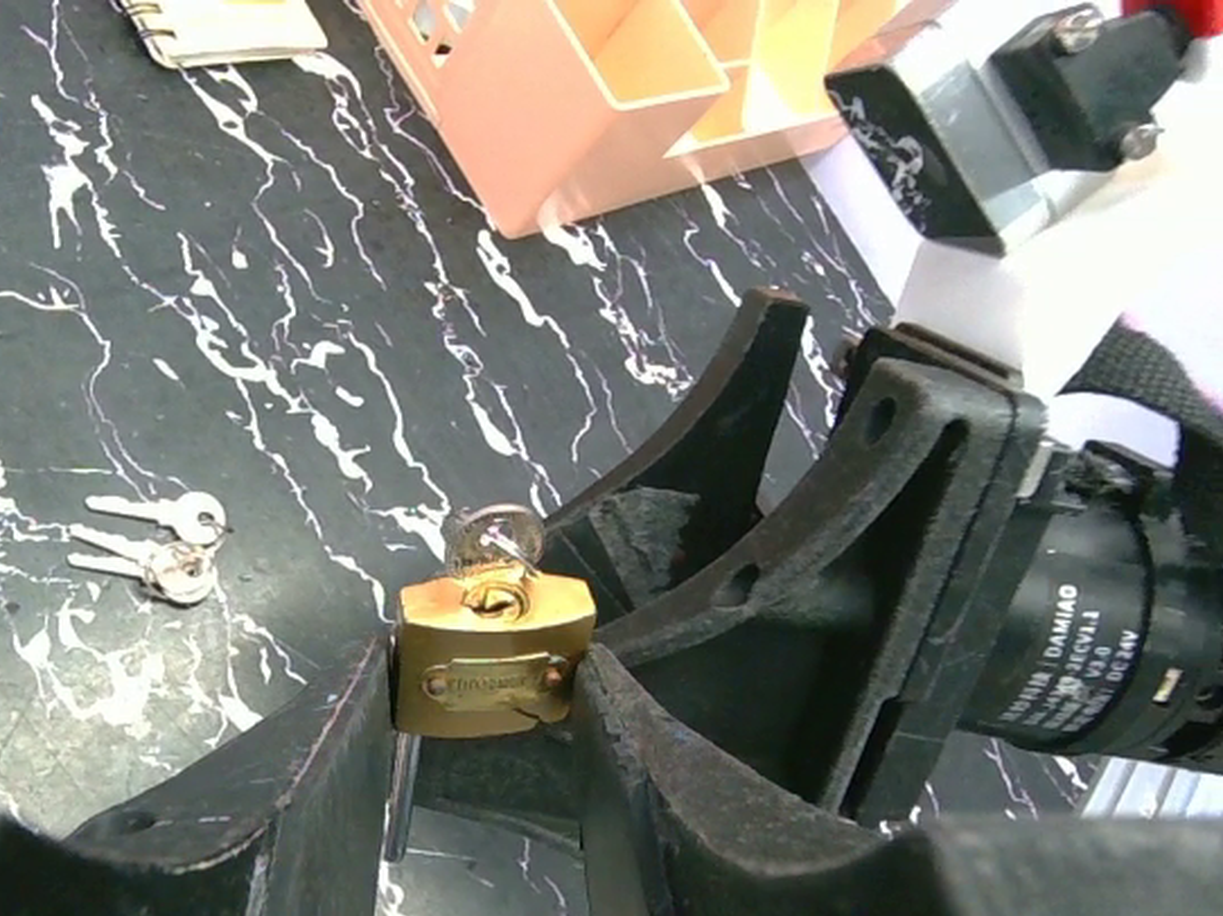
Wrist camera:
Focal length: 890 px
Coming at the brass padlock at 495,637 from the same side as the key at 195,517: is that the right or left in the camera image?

left

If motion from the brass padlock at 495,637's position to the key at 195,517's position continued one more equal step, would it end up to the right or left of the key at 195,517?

left

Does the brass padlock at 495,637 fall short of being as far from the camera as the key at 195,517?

yes

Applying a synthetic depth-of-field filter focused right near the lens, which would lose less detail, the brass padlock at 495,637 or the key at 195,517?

the brass padlock

